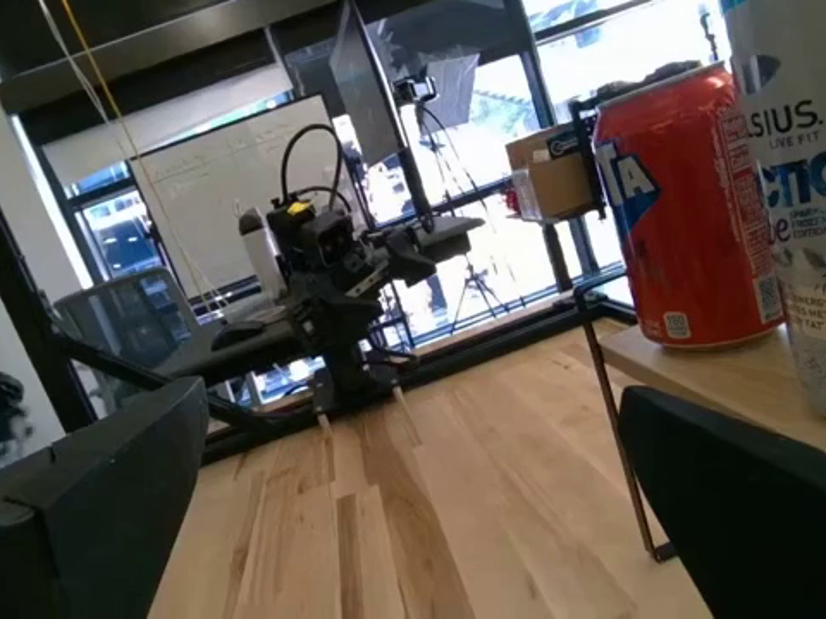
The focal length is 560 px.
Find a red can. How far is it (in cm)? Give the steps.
Pixel: (675, 162)
Endpoints: (657, 84), (722, 344)
Size in pixels = √((722 - 657)² + (344 - 84)²) = 268 px
Real size ≈ 11.8 cm
Depth = focal length · real size / size in pixels = 560 · 11.8 / 268 = 24.7 cm
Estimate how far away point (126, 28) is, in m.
3.723
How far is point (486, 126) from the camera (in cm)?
375.1
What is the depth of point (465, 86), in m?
3.741
